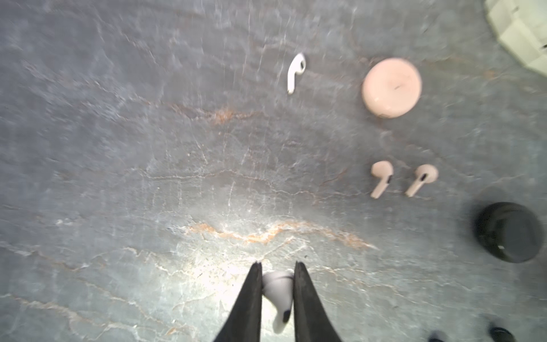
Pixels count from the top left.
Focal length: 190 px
Estimate the distance from the camera to the white earbud at pixel (x=278, y=293).
1) 170 millimetres
2) 61 millimetres
3) 85 millimetres
4) 121 millimetres
-> 3) 85 millimetres
how far pixel (x=478, y=15) from the white earbud at pixel (x=278, y=293)
1) 580 millimetres
2) 164 millimetres
3) 87 millimetres
4) 308 millimetres
-> 4) 308 millimetres
Find the depth of the pink round case at pixel (x=391, y=87).
1) 170 millimetres
2) 20 millimetres
3) 83 millimetres
4) 41 millimetres
-> 1) 170 millimetres
What depth does the camera see pixel (x=64, y=35) at?
1) 185 millimetres
2) 108 millimetres
-> 1) 185 millimetres
What distance is pixel (x=476, y=190) from the camera at?
1) 109 millimetres
2) 187 millimetres
3) 320 millimetres
4) 550 millimetres
-> 2) 187 millimetres
Compute the depth of pixel (x=478, y=15) in camera coordinates.
1) 413 millimetres
2) 95 millimetres
3) 198 millimetres
4) 862 millimetres
-> 3) 198 millimetres
How far apart are pixel (x=146, y=88) and the pink round case at pixel (x=391, y=87) in real space, point to point?
1) 226 millimetres
2) 393 millimetres
3) 130 millimetres
-> 1) 226 millimetres
